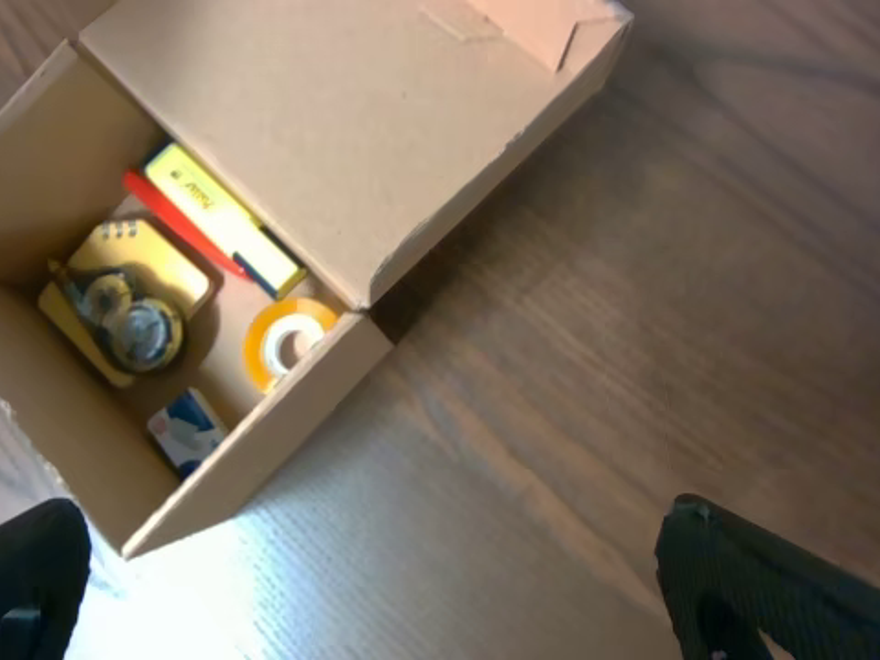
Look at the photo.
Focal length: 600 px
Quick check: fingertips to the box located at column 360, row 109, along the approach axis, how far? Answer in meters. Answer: 0.188 meters.
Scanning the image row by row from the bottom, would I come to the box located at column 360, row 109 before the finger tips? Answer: No.
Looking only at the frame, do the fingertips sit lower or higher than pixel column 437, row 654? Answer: Higher.
